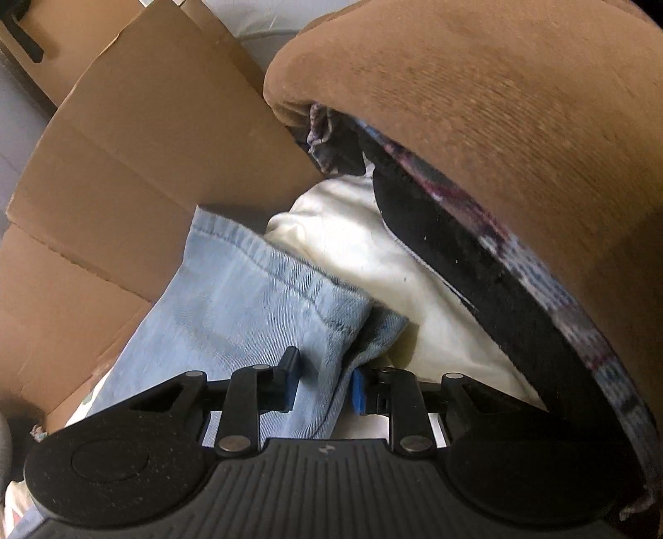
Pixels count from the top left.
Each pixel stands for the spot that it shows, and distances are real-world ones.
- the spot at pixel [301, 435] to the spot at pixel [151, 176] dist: 20 cm
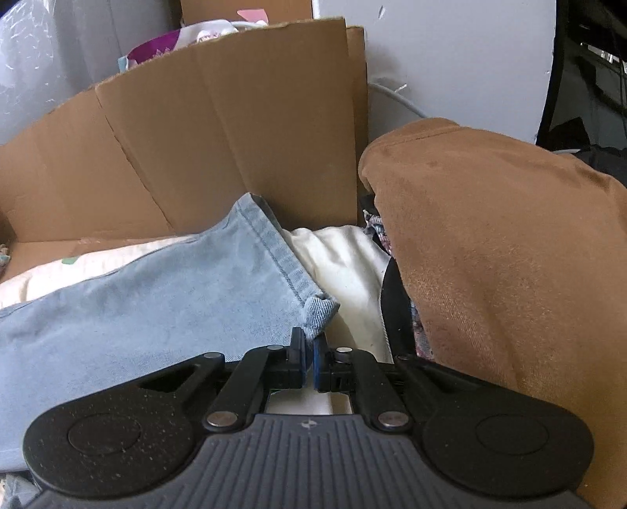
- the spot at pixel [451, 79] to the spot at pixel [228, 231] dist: 25 cm
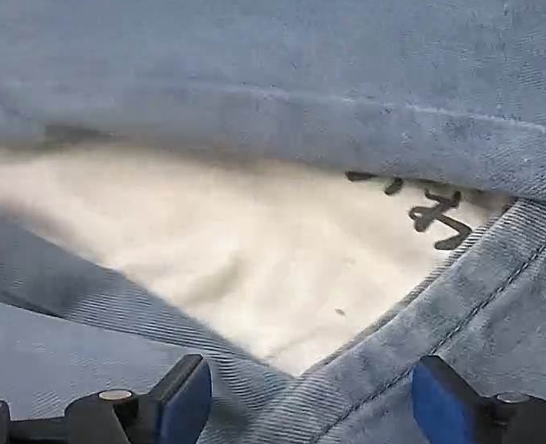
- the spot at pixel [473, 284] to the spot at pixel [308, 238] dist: 6 cm
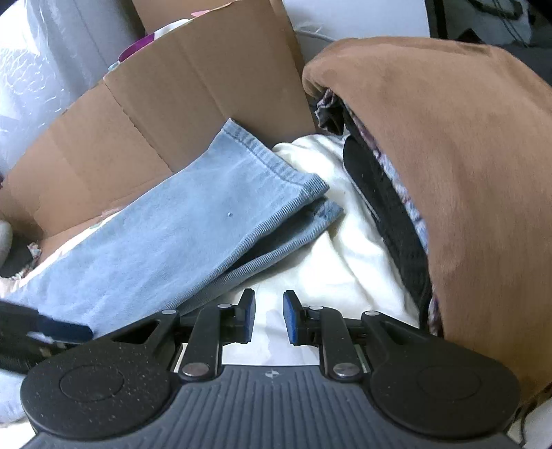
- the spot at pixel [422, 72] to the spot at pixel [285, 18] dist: 18 cm
